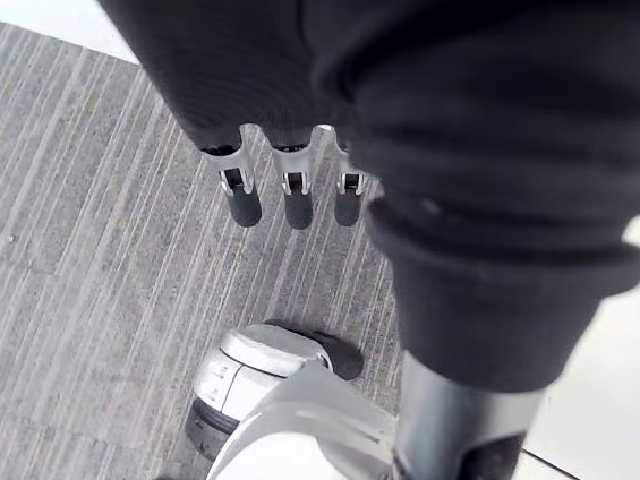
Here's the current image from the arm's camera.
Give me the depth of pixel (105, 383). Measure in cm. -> roughly 54.2 centimeters
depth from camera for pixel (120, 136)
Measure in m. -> roughly 0.589 meters
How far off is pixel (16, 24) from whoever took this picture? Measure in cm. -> roughly 60.8 centimeters
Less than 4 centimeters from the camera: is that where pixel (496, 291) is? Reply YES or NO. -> NO
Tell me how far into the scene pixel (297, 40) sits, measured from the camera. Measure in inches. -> roughly 2.6 inches
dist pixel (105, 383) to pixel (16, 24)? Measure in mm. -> roughly 614 millimeters
